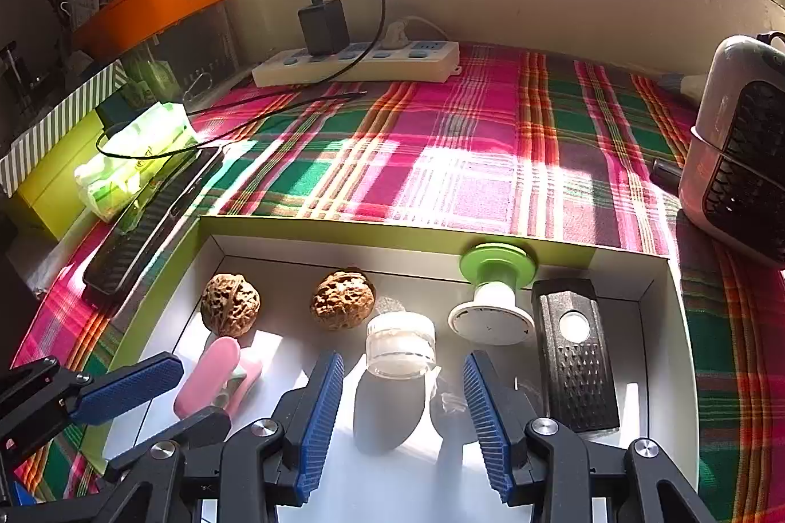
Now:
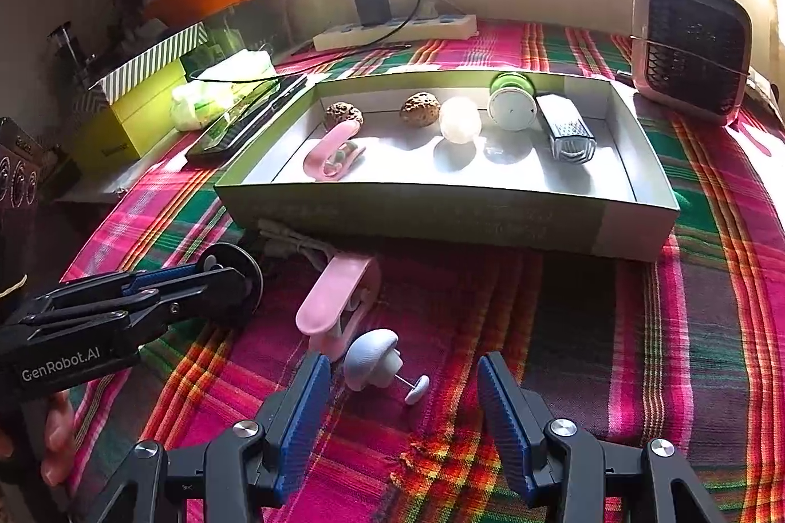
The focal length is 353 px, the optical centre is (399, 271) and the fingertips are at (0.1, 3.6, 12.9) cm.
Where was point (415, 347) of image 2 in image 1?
out of view
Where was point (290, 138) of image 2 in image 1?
[170, 319]
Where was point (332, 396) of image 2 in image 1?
out of view
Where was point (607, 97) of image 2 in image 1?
[652, 279]
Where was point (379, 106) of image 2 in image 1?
[293, 256]
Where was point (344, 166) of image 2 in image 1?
[230, 408]
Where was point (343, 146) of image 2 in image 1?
[224, 385]
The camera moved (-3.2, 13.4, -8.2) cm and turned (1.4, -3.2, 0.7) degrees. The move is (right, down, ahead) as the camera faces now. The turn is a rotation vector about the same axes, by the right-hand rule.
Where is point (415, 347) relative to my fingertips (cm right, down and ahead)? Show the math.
In image 1: out of view, so can't triangulate
Estimated depth ≈ 14.2 cm
Right of the camera = (x − centre x) × depth ÷ focal length = (415 − 399) × 14.2 ÷ 353 = 0.6 cm
Down from the camera = (y − centre y) × depth ÷ focal length = (347 − 271) × 14.2 ÷ 353 = 3.1 cm
From the fingertips = (right, down, depth) − fingertips = (0.6, 3.1, 14.2) − (0.1, 3.6, 12.9) = (0.5, -0.5, 1.3) cm
Between the fingers? maybe
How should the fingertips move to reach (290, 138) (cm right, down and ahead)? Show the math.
In image 1: (170, 319)
Lens distortion: too large to triangulate
Estimated depth ≈ 24.6 cm
Right of the camera ≈ -8.3 cm
Down from the camera ≈ -10.2 cm
From the fingertips = (right, down, depth) − fingertips = (-8.3, -10.2, 24.6) − (0.1, 3.6, 12.9) = (-8.4, -13.8, 11.7) cm
Between the fingers? no
